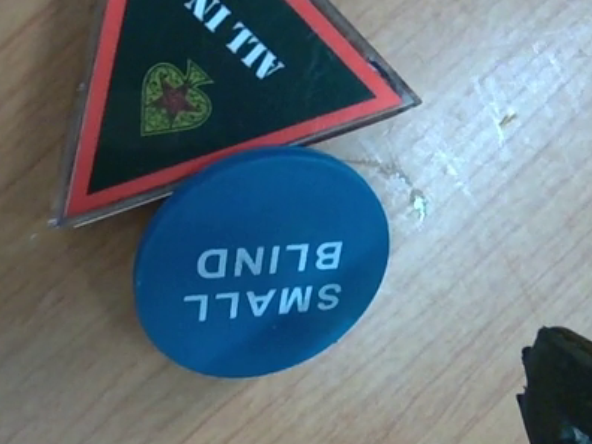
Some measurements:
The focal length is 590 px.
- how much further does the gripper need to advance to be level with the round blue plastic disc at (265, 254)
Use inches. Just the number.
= 0.6
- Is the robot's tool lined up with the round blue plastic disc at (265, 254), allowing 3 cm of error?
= yes
